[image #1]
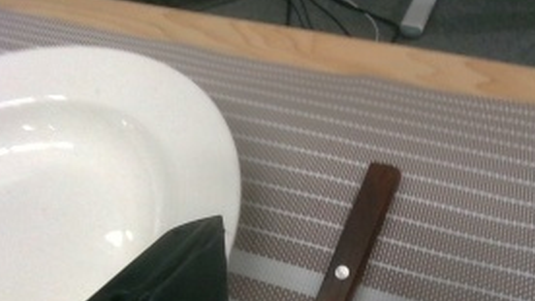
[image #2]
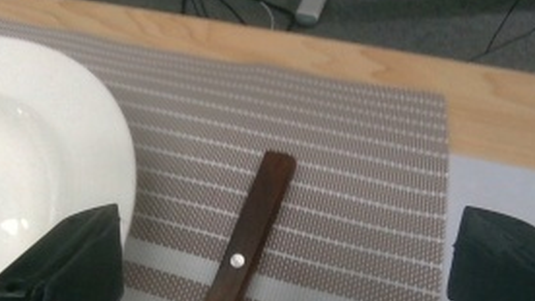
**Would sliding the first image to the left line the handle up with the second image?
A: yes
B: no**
A: yes

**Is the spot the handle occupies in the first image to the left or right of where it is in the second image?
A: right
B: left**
A: right

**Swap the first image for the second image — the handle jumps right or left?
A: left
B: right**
A: left

